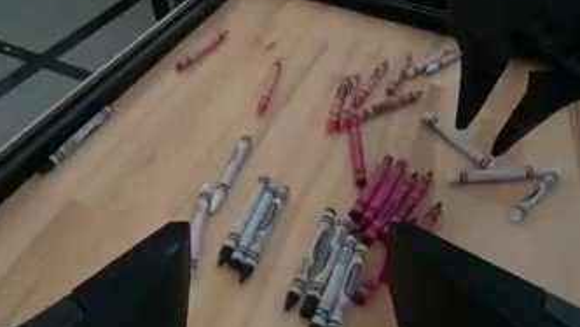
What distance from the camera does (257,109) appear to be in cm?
49.9

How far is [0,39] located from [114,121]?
6.351 ft

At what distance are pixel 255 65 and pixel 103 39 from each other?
1811 mm

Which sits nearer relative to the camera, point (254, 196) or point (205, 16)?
point (254, 196)

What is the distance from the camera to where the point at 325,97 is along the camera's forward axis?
53.0cm

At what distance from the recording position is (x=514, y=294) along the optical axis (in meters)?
0.08

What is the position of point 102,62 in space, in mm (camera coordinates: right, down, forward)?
(-701, -377, 2053)

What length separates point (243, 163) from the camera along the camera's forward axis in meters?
0.44

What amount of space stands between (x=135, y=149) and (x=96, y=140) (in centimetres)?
3.2

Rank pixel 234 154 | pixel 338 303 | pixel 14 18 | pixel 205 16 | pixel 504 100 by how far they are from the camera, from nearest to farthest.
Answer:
pixel 338 303
pixel 234 154
pixel 504 100
pixel 205 16
pixel 14 18

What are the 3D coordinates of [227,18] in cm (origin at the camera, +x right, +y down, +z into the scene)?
(-7.0, -16.1, 62.2)

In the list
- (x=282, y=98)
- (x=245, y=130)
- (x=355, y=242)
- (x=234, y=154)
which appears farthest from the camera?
(x=282, y=98)

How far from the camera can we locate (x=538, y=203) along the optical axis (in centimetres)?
45.5

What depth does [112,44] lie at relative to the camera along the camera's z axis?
2163 mm

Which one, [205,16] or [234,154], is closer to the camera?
[234,154]

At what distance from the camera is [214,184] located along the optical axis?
0.41 metres

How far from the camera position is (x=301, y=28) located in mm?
626

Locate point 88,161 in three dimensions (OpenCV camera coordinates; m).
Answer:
(-0.152, -0.001, 0.417)

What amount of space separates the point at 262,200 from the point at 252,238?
0.04 metres

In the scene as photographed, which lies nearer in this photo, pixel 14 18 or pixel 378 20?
pixel 378 20

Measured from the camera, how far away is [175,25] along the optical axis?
565mm

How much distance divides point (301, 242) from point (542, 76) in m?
0.18
